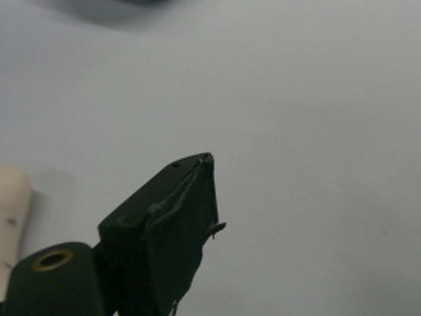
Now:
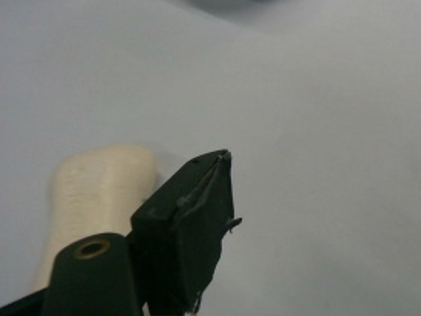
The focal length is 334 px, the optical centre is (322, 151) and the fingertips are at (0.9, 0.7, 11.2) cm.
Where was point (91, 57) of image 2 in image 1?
out of view
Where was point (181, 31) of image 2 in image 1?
[67, 46]
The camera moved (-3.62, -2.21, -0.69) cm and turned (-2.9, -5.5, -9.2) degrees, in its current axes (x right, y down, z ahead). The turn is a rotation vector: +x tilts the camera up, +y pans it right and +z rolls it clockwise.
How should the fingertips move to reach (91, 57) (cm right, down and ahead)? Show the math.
In image 1: out of view, so can't triangulate
Estimated depth ~ 24.4 cm
Right of the camera ~ -17.1 cm
Down from the camera ~ -6.9 cm
From the fingertips = (right, down, depth) - fingertips = (-17.1, -6.9, 24.4) - (0.9, 0.7, 11.2) = (-18.0, -7.6, 13.2) cm
Between the fingers? no
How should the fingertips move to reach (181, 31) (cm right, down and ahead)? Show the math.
In image 1: (67, 46)
Lens distortion: small
Without the rotation = (67, 46) rotated by (2.9, 5.5, 9.2) degrees = (130, -1)
Disparity in x = 130 - 181 = -51 px
Pixels from centre = 130 - 322 = -192 px
Depth = (focal length * move right - pixels from centre * move ahead) / disparity = (334 * (-3.62) - (-192) * (-0.69)) / (-51) = (-1209.08 - 132.48) / (-51) = -1341.56 / (-51) = 26.3 cm
Right of the camera = (x - centre x) * depth / focal length = (181 - 322) * 26.3 / 334 = -11.1 cm
Down from the camera = (y - centre y) * depth / focal length = (31 - 151) * 26.3 / 334 = -9.4 cm
From the fingertips = (right, down, depth) - fingertips = (-11.1, -9.4, 26.3) - (0.9, 0.7, 11.2) = (-12.0, -10.1, 15.1) cm
Between the fingers? no
